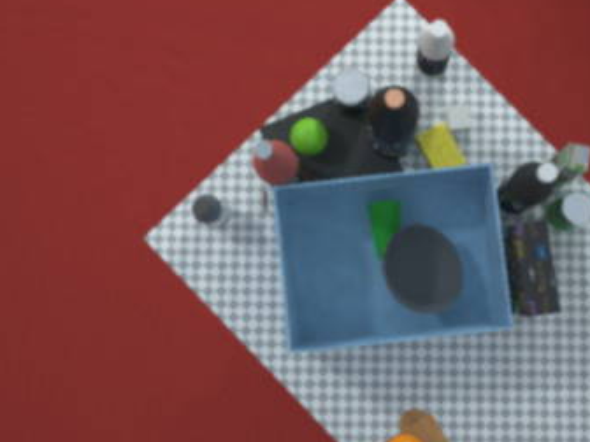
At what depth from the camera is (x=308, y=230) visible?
146.0 cm

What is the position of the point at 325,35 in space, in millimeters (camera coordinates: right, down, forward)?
(98, -580, 2263)

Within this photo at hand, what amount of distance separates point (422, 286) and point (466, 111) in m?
0.363

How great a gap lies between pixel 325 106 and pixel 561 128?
1006mm

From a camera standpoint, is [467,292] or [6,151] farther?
[6,151]

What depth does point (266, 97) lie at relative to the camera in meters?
2.268

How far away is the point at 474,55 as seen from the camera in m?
2.199

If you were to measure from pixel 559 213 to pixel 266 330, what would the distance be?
2.030ft

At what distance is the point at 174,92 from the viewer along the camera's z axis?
2.305 metres

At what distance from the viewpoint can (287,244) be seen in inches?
54.43

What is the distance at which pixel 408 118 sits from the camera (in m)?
1.201

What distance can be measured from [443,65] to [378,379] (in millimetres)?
636

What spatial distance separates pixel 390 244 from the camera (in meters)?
1.355

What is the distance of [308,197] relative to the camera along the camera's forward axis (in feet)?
4.748

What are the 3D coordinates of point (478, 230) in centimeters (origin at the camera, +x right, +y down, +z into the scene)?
(37.0, 1.9, 141.7)
